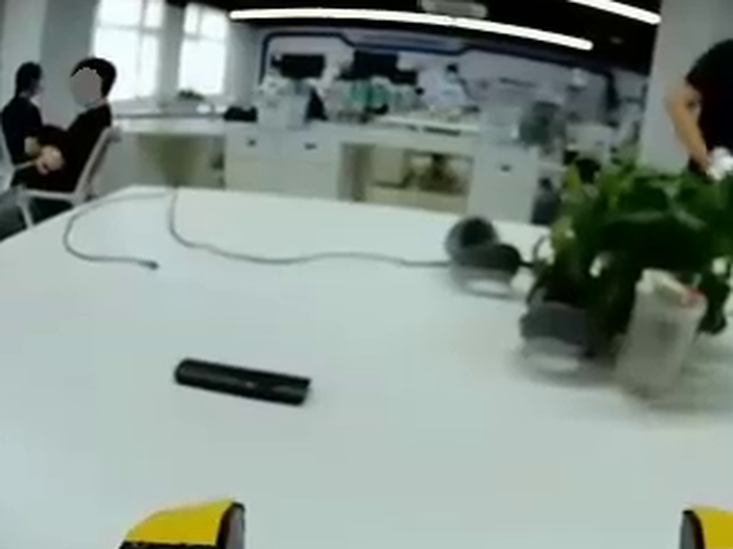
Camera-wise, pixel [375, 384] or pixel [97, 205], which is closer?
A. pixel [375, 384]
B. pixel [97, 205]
A.

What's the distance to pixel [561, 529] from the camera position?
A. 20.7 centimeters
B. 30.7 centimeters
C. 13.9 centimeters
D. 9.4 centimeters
B.

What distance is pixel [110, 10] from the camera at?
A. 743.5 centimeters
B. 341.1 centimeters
B.

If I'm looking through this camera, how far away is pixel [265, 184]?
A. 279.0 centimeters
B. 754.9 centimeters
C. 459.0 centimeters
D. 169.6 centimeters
A.

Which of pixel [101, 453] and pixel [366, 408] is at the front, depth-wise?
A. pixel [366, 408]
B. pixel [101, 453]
B.

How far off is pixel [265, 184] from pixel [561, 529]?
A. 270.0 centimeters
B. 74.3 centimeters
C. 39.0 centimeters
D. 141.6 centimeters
A.

